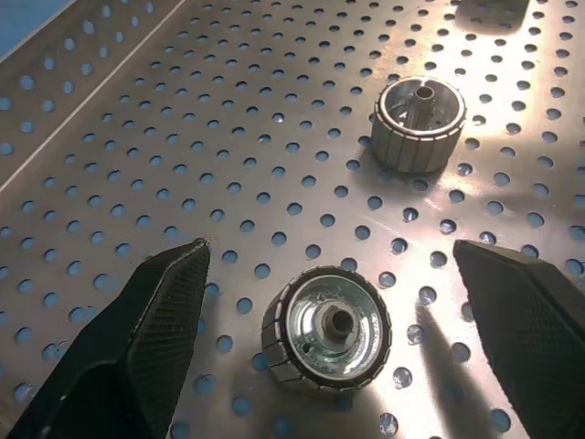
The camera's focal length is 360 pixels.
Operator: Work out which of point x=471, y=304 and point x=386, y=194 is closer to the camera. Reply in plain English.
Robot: Point x=471, y=304 is closer to the camera.
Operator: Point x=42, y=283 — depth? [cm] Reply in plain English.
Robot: Roughly 14.3 cm.
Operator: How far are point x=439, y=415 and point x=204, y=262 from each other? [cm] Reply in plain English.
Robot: Approximately 8.4 cm.
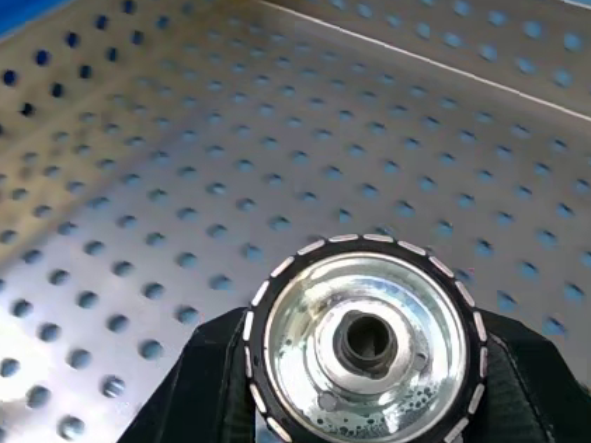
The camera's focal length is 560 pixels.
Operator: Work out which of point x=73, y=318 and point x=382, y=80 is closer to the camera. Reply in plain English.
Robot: Point x=73, y=318 is closer to the camera.
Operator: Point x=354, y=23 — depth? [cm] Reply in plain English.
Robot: Roughly 26.1 cm.
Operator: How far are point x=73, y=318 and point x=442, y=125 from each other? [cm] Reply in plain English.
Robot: Approximately 15.2 cm.
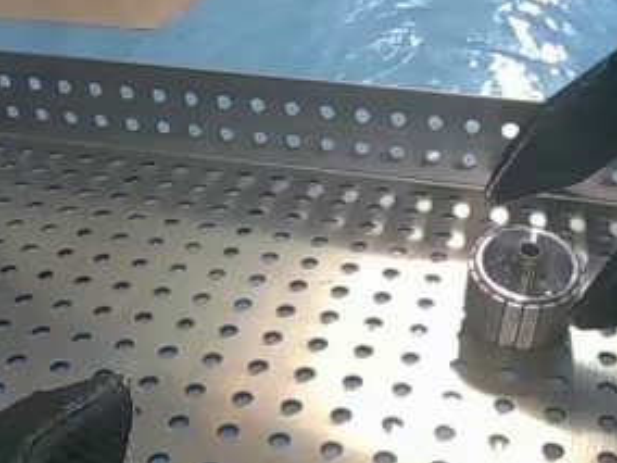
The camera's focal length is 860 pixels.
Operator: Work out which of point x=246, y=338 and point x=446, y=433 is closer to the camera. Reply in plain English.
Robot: Point x=446, y=433 is closer to the camera.
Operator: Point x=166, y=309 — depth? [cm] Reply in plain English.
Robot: Roughly 27.9 cm.
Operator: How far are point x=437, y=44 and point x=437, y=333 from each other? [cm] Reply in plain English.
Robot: Approximately 25.8 cm.
